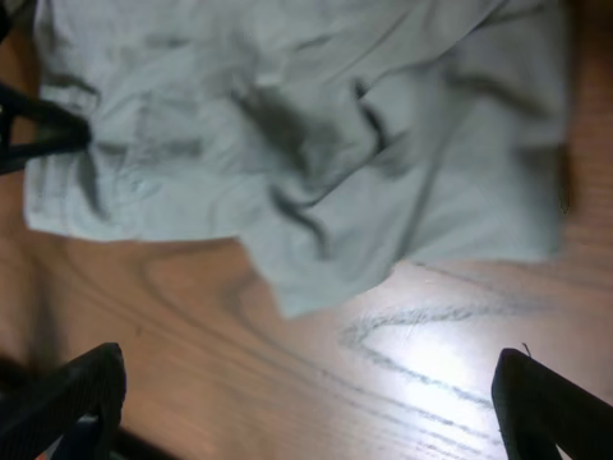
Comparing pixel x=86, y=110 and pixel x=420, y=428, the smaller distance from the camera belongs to pixel x=420, y=428.
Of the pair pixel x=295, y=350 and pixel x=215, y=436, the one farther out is pixel x=215, y=436.
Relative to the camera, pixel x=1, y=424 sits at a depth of 60 mm.
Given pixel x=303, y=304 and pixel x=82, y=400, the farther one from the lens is pixel x=303, y=304.
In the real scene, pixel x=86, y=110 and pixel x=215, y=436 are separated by 283 mm, point to point.
